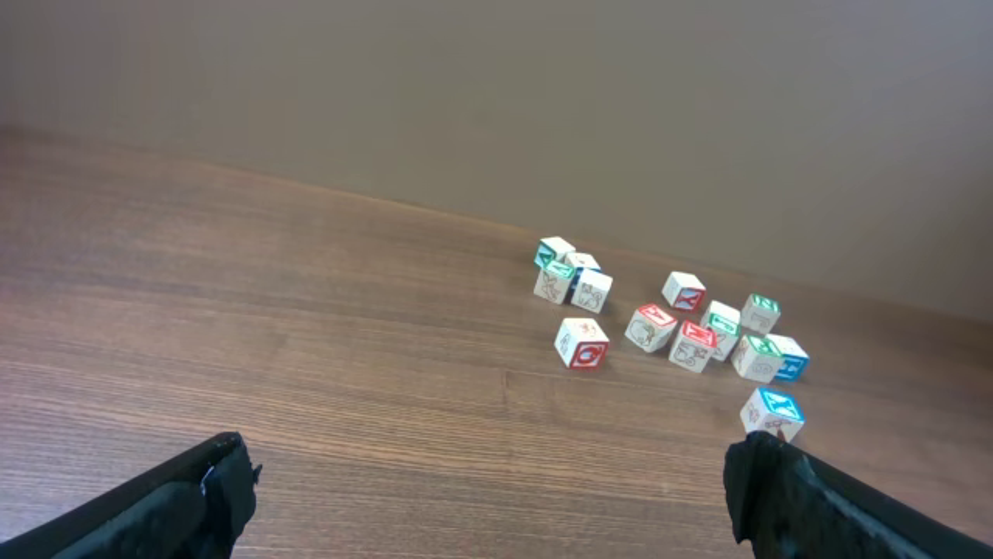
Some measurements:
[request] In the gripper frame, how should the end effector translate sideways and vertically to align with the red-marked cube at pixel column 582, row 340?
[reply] 2.7 inches right, then 5.9 inches down.
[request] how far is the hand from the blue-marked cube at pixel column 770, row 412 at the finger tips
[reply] About 14.2 inches.
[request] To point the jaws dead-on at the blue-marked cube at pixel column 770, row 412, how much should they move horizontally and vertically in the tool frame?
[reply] 8.2 inches right, then 7.3 inches down.
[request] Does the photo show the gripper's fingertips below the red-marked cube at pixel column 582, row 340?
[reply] Yes.
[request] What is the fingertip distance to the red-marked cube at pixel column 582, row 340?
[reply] About 12.6 inches.
